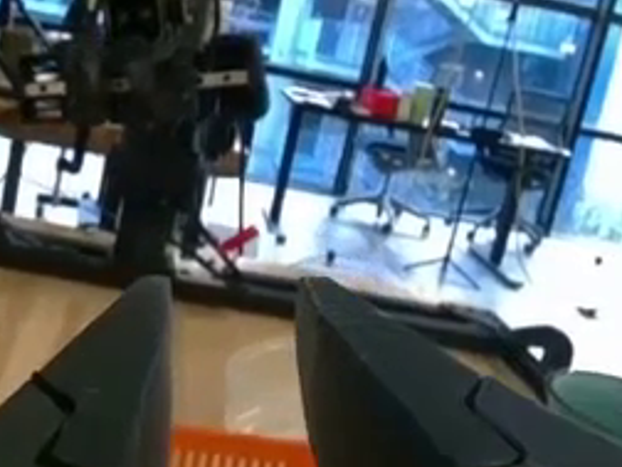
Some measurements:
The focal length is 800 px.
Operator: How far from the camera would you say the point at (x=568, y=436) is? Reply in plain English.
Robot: The distance between the lens and the point at (x=568, y=436) is 7.1 cm.
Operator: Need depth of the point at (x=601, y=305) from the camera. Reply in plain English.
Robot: The distance between the camera and the point at (x=601, y=305) comes out to 450.1 cm.
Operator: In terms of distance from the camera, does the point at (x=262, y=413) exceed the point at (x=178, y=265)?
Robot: No.
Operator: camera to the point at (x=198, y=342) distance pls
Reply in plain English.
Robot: In this image, the depth of the point at (x=198, y=342) is roughly 68.0 cm.
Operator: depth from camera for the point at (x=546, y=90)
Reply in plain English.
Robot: The point at (x=546, y=90) appears at a camera distance of 468.2 cm.
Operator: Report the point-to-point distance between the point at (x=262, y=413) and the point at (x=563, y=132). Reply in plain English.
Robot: Between the point at (x=262, y=413) and the point at (x=563, y=132), the distance is 444.8 cm.
